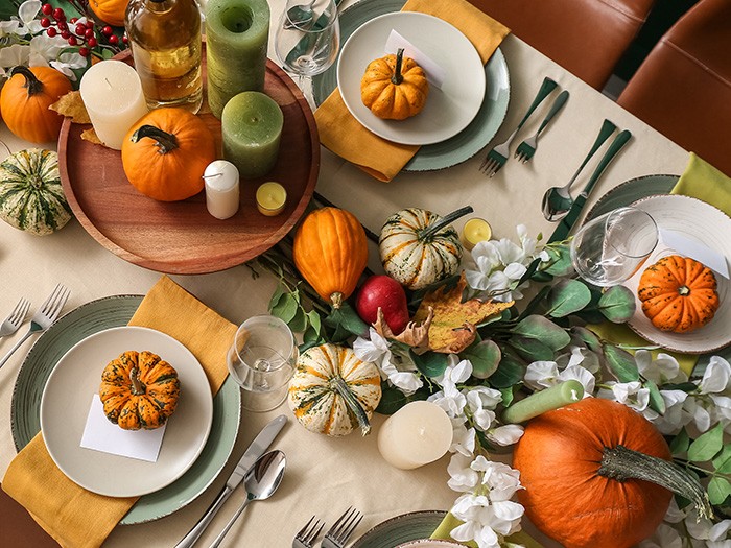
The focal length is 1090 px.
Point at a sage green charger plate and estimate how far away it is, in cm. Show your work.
Pixel: (81, 331)
Opposite edges: (38, 339), (217, 475)
Span in the image = √((217 − 38)² + (475 − 339)²) = 225 px
Actual span ≈ 28.8 cm
Distance = focal length × actual span / span in the image = 1090 × 28.8 / 225 = 139.5 cm
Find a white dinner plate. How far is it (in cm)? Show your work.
Pixel: (87, 384)
Opposite edges: (41, 420), (212, 409)
Span in the image = √((212 − 41)² + (420 − 409)²) = 171 px
Actual span ≈ 21.7 cm
Distance = focal length × actual span / span in the image = 1090 × 21.7 / 171 = 138.3 cm
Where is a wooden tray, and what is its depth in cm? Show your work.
Pixel: (190, 217)
Opposite edges: (77, 217), (317, 171)
Span in the image = √((317 − 77)² + (217 − 171)²) = 244 px
Actual span ≈ 32.4 cm
Distance = focal length × actual span / span in the image = 1090 × 32.4 / 244 = 144.7 cm
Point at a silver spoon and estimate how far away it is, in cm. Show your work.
Pixel: (563, 193)
Opposite edges: (546, 219), (611, 122)
Span in the image = √((611 − 546)² + (219 − 122)²) = 117 px
Actual span ≈ 17.0 cm
Distance = focal length × actual span / span in the image = 1090 × 17.0 / 117 = 158.4 cm
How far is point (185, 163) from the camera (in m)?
1.387
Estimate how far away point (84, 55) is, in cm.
151.3
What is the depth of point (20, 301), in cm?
142.7
